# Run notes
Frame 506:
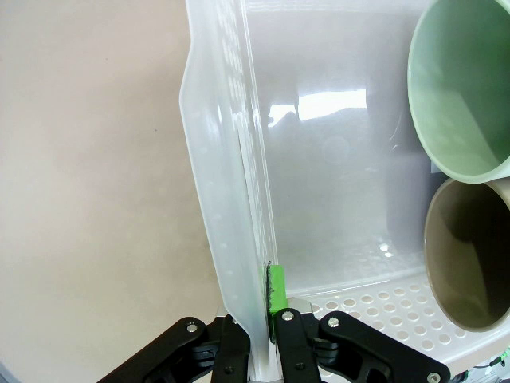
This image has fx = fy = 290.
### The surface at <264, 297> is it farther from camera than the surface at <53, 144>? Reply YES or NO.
NO

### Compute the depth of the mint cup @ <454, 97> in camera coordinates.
14.6 cm

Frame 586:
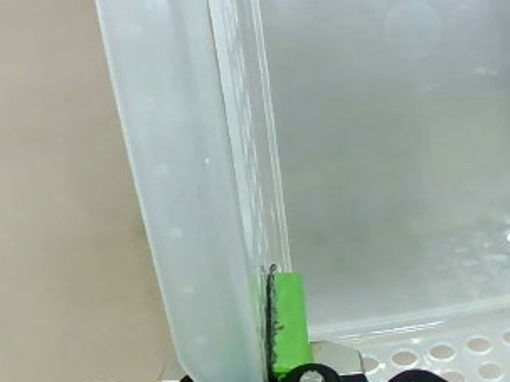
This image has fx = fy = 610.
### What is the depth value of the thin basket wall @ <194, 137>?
8.3 cm

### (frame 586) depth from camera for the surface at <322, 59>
17.2 cm

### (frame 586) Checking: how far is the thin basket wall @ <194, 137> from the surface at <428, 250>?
14.0 cm

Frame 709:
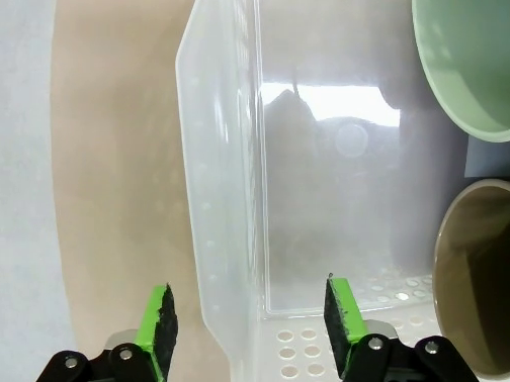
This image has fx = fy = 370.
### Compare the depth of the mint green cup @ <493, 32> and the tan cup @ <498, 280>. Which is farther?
the tan cup

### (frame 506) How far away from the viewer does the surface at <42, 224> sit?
17.6 cm

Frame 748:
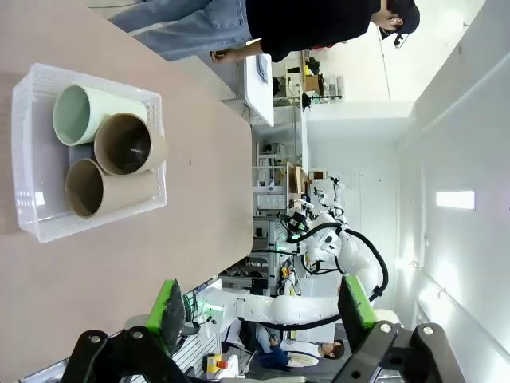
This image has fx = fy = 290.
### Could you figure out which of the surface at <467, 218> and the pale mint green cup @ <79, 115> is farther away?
the surface at <467, 218>

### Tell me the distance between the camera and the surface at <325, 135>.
467.0 cm

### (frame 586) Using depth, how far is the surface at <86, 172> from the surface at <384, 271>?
10.4 cm

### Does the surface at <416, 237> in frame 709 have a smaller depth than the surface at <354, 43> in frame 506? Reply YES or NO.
NO

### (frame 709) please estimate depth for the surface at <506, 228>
16.5 cm

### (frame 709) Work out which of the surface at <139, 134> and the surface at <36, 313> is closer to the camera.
the surface at <139, 134>

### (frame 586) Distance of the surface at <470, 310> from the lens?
21.0 cm

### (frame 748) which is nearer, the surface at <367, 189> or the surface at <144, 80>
the surface at <144, 80>

